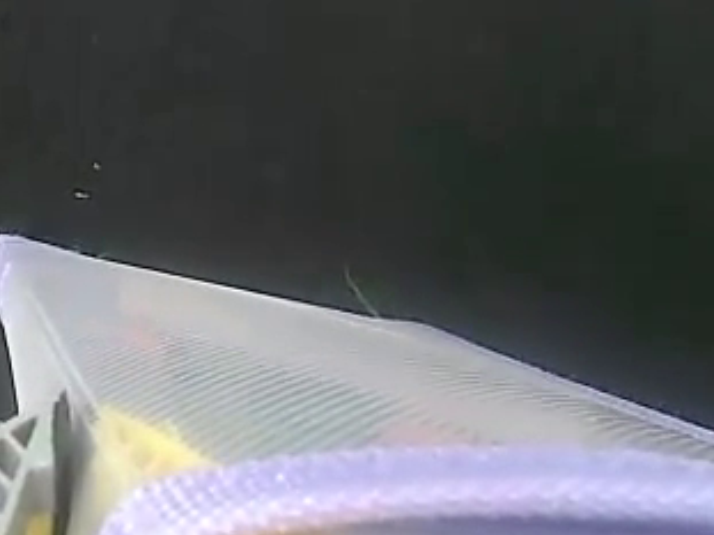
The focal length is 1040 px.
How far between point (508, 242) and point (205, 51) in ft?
0.348

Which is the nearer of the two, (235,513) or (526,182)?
(235,513)

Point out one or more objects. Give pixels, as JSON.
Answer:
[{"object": "pouch", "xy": [396, 391]}]

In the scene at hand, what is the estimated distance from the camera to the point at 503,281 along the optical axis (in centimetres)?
32.1

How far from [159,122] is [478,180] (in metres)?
0.097

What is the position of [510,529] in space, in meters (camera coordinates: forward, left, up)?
(0.119, -0.016, -0.029)

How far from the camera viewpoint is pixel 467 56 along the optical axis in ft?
1.062

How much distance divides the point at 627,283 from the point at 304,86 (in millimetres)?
113

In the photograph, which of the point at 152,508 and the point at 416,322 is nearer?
the point at 152,508

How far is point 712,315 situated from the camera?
1.102ft

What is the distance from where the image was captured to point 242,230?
0.982 feet

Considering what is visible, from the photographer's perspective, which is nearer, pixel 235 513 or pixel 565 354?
pixel 235 513

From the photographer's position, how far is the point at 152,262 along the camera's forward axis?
0.291 m

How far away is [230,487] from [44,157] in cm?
20.4

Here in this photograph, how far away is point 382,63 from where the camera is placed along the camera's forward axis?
1.038ft

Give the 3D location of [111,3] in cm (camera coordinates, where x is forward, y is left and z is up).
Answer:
(29.5, 7.0, 7.7)

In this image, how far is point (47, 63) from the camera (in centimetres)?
28.8

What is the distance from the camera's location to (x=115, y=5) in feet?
0.969
